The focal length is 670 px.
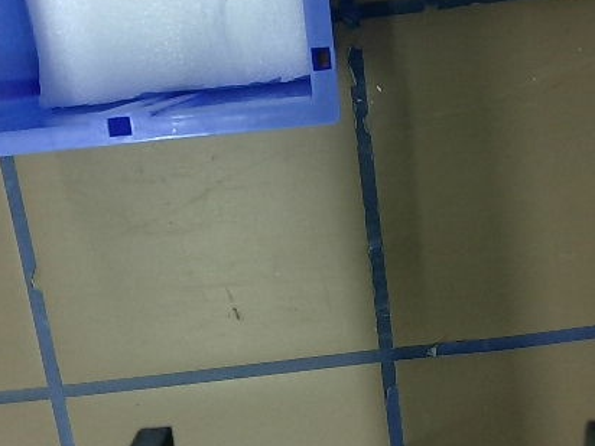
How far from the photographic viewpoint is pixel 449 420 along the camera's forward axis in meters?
0.490

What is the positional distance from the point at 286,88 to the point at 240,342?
0.628 feet

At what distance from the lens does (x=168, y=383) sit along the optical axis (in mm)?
491

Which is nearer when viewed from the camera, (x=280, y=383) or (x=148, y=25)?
(x=148, y=25)

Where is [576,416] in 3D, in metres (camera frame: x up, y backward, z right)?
(-0.141, -0.486, 0.204)

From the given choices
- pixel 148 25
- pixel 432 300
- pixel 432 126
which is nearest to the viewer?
pixel 148 25

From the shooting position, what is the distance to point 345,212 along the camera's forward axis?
0.455 m

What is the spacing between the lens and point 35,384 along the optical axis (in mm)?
495

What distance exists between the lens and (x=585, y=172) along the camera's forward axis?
44.2 cm

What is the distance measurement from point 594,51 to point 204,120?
10.67 inches

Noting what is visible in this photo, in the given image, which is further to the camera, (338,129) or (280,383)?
(280,383)

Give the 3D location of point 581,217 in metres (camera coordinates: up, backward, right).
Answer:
(0.004, -0.450, 0.194)

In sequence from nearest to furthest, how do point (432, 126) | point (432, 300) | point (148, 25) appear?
1. point (148, 25)
2. point (432, 126)
3. point (432, 300)

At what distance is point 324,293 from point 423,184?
103 mm

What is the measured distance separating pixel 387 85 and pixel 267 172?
9.8cm

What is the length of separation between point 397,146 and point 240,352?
184 millimetres

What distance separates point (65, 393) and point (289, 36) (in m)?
0.303

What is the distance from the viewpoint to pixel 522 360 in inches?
18.77

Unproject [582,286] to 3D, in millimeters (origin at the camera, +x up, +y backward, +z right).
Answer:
(-45, -462, 200)

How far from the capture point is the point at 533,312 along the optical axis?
468 mm

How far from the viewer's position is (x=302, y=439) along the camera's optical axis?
0.498m

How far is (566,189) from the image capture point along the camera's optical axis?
1.462 feet

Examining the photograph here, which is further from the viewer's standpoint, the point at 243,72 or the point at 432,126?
the point at 432,126
